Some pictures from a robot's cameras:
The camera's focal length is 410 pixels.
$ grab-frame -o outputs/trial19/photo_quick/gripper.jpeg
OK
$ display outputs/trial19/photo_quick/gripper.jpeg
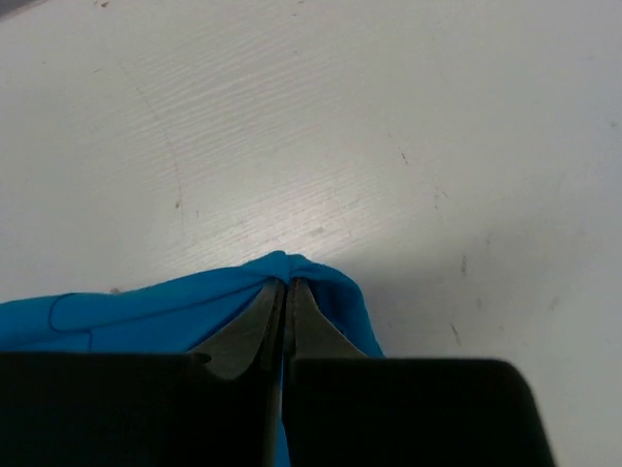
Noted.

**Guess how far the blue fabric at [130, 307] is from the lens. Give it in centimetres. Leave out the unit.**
24.8

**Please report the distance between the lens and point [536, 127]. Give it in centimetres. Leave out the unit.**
26.3

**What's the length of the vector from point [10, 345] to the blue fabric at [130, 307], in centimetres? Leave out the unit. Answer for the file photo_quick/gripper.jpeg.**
9.4

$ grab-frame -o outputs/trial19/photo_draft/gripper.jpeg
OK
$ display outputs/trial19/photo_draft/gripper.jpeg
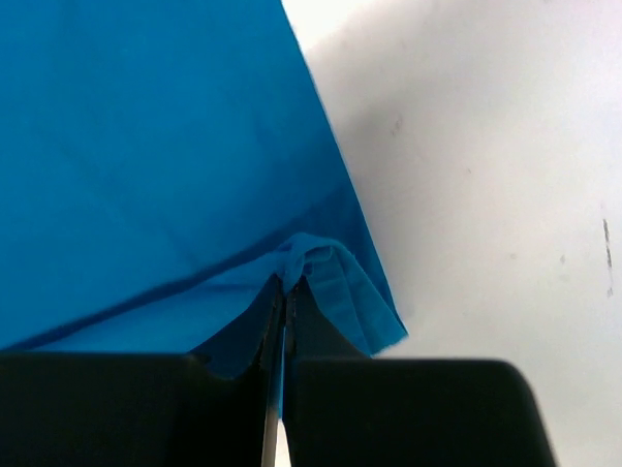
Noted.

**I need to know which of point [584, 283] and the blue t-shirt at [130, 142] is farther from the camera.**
point [584, 283]

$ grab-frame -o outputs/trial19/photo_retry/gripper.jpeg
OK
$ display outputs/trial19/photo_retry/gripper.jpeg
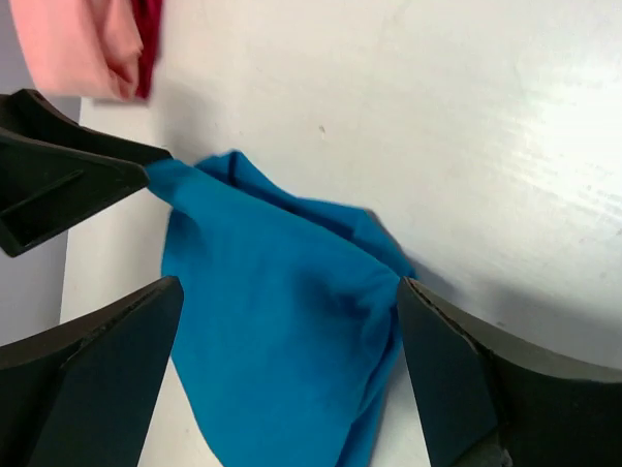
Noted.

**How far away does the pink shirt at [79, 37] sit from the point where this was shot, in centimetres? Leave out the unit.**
38.4

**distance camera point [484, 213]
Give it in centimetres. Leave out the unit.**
18.9

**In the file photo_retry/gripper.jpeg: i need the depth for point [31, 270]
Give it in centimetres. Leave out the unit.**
71.3

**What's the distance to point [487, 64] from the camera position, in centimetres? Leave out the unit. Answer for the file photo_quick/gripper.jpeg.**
26.8

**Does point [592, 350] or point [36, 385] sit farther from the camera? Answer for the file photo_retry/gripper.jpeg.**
point [592, 350]

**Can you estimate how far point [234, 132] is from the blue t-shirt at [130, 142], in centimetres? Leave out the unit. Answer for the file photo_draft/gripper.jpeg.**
4.5

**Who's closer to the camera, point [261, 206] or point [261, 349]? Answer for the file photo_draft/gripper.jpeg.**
point [261, 349]

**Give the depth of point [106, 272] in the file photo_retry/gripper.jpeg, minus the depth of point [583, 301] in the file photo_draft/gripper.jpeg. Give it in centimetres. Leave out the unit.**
33.7

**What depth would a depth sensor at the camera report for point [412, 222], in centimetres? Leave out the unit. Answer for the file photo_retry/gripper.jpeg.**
21.5

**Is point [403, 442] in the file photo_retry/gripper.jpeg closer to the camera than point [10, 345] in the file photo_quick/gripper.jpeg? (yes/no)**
yes

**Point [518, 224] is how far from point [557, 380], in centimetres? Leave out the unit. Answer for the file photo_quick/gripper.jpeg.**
10.0

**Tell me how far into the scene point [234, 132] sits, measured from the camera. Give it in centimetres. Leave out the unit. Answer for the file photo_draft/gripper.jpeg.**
17.5

